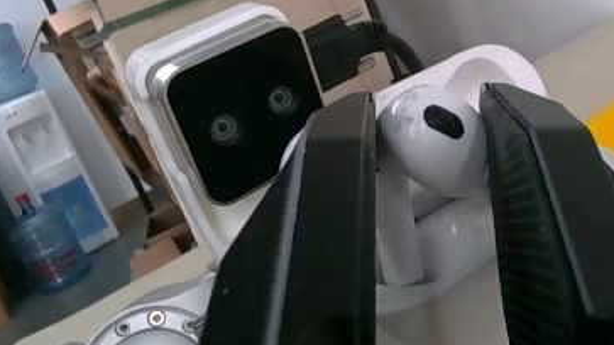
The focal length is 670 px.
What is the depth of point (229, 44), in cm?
18.6
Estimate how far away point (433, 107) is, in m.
0.095
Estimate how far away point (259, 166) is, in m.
0.192
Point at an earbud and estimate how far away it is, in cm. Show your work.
Pixel: (430, 141)
Opposite edges: (409, 90), (467, 191)
Size in the image = √((467 − 409)² + (191 − 90)²) = 116 px
Actual size ≈ 1.7 cm
Depth = focal length × actual size ÷ size in the image = 670 × 1.7 ÷ 116 = 9.8 cm
